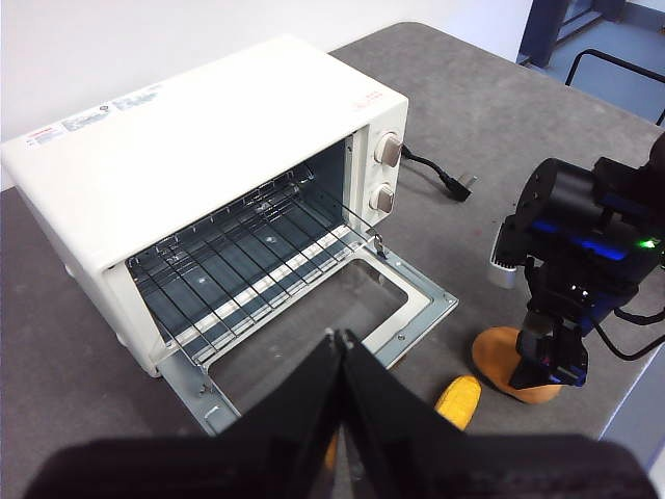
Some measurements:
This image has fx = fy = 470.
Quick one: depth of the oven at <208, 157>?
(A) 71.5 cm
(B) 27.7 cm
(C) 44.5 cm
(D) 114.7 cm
(C) 44.5 cm
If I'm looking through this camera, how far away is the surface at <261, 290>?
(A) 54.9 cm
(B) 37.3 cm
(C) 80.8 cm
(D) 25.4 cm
(A) 54.9 cm
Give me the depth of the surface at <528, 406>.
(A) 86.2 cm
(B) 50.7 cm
(B) 50.7 cm
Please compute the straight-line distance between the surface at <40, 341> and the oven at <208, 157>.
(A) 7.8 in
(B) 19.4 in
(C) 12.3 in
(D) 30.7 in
(C) 12.3 in
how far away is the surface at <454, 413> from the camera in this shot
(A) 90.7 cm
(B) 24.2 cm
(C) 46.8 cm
(C) 46.8 cm
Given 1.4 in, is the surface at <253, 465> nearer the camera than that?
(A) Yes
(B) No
(B) No
